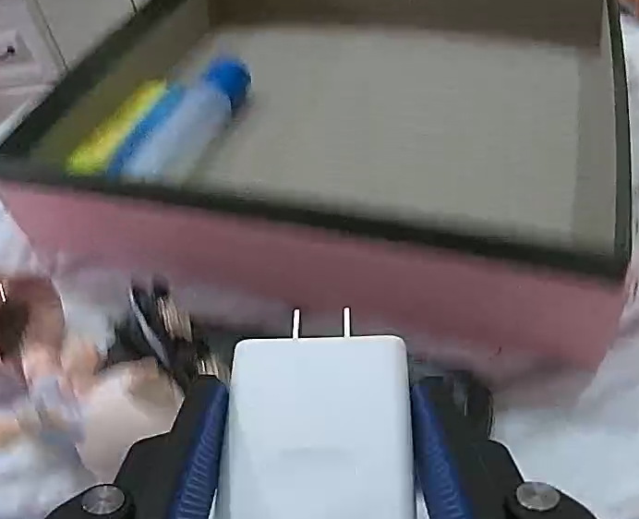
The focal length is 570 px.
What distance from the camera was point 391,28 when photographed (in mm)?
350

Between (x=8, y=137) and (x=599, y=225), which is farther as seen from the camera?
(x=8, y=137)

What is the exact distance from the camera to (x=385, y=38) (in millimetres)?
344

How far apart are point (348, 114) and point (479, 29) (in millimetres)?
113

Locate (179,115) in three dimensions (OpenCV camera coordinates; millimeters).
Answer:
(-72, -74, 283)

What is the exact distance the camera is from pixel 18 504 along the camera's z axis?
0.182 metres

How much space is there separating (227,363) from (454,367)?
0.262 feet

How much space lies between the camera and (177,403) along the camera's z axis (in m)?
0.174

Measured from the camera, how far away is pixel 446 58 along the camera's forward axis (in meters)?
0.319

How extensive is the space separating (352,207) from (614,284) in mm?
83

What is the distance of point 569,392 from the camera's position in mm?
180

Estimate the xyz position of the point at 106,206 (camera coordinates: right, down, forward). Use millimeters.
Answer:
(-88, -22, 223)

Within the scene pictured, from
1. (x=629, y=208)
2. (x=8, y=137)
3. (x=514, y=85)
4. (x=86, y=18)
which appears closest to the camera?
(x=629, y=208)

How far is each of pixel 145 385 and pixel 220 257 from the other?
6.7cm

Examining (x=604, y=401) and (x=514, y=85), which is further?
(x=514, y=85)

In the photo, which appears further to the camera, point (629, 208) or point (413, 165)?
point (413, 165)

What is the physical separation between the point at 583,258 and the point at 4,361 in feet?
0.701

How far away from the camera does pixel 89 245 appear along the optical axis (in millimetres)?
255

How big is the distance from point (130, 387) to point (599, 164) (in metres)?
0.207

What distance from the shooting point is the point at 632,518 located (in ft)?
0.478

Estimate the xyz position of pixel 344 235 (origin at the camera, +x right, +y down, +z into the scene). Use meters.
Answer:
(0.008, -0.008, 0.180)

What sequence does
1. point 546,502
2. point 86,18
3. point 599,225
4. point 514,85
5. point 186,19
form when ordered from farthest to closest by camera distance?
point 86,18
point 186,19
point 514,85
point 599,225
point 546,502

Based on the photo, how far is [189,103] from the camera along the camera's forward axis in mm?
288
